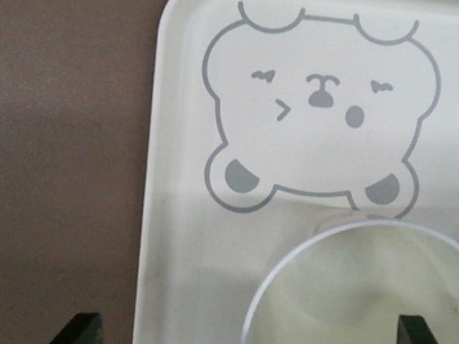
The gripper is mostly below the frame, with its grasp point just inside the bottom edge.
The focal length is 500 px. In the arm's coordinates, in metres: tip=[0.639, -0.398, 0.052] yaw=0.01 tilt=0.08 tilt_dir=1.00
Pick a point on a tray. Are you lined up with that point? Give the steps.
Tray: pixel (174, 224)
Going straight down, the gripper lands at: (249, 342)
Gap right in the image ≈ -0.034 m
Gap up in the image ≈ 0.031 m
Image right, in the arm's axes = (cos(yaw), sin(yaw)) = (cos(0.01), sin(0.01)) = (1.000, 0.010)
Image up, in the arm's axes = (-sin(yaw), cos(yaw)) = (-0.010, 1.000)
Move = gap right × image right + gap up × image up = -0.034 × (1.000, 0.010) + 0.031 × (-0.010, 1.000) = (-0.034, 0.031) m
Target = tip + move = (0.639, -0.398) + (-0.034, 0.031) = (0.605, -0.367) m
Distance to move = √((-0.034)² + 0.031²) = 0.046 m
Lined up (within 0.02 m)? 0.046 ≥ 0.02, so no
